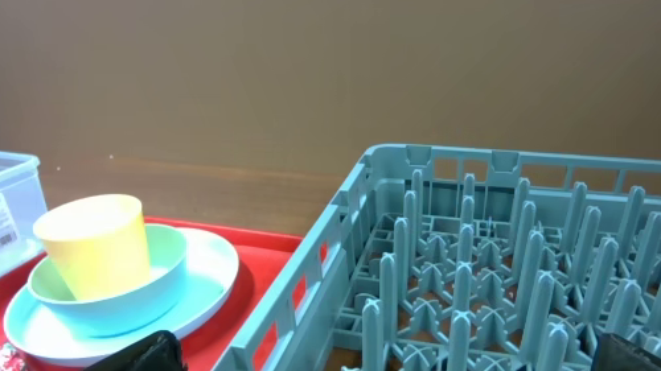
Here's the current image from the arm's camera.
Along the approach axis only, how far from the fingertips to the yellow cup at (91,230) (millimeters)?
213
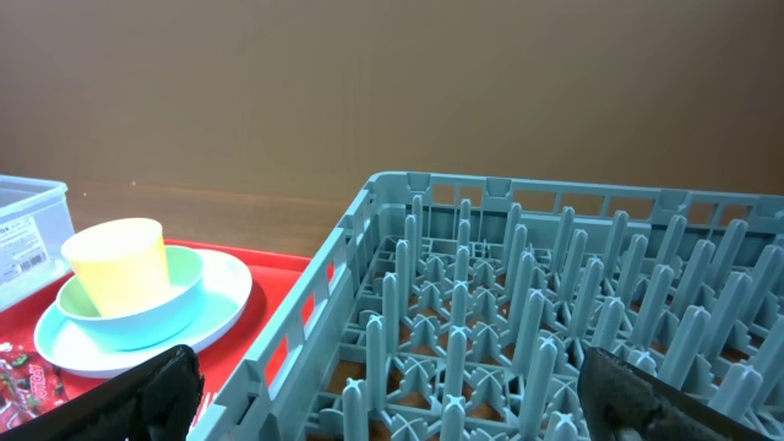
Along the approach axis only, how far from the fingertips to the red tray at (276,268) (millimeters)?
329
